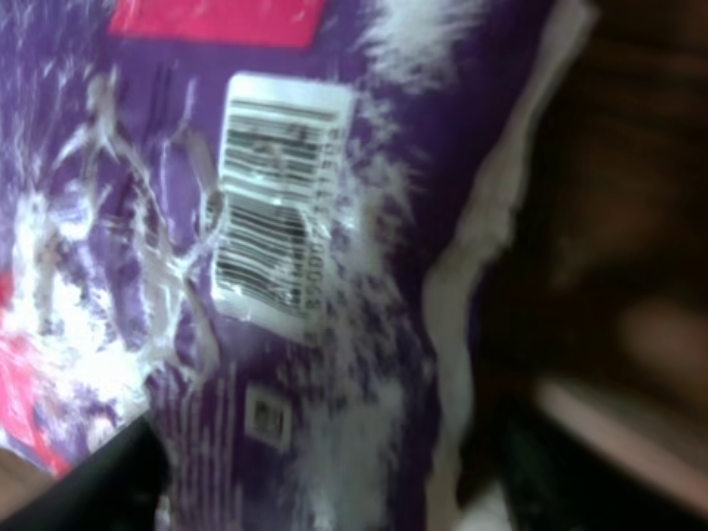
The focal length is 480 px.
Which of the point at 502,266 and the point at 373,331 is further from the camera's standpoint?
the point at 502,266

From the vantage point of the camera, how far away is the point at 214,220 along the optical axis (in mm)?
61

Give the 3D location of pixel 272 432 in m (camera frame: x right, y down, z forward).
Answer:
(-0.011, 0.023, 0.064)

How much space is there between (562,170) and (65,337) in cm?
9.8

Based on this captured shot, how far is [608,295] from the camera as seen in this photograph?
9.4 cm

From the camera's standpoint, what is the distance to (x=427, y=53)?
0.049 meters

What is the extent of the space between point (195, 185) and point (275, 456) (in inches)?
1.50

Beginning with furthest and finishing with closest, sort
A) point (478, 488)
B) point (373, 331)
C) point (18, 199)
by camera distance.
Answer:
point (478, 488) → point (18, 199) → point (373, 331)

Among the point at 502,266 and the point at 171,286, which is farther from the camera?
the point at 502,266

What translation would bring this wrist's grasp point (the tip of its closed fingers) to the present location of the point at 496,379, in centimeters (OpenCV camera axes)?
(3.8, -1.0, 1.2)

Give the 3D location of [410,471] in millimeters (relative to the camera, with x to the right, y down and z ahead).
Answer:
(7, 26, 61)

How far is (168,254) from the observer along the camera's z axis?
0.215 feet

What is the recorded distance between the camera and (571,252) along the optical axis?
95 mm

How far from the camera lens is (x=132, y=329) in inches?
2.87

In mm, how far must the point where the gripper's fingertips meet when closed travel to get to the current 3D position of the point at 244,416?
33

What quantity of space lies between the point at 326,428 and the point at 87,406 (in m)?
0.055

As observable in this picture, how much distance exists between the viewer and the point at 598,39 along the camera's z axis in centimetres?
8.6

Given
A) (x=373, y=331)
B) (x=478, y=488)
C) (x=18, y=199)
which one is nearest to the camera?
(x=373, y=331)

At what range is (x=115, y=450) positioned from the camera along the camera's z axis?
0.071 metres

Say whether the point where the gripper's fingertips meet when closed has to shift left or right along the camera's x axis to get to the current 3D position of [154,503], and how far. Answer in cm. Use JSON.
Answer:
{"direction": "left", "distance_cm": 2.7}

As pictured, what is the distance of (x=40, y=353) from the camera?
0.092 m

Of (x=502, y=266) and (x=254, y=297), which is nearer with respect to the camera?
(x=254, y=297)

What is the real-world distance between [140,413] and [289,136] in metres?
0.054

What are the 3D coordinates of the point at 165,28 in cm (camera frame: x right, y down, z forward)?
(-2.5, -3.1, 6.0)

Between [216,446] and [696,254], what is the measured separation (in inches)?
3.38
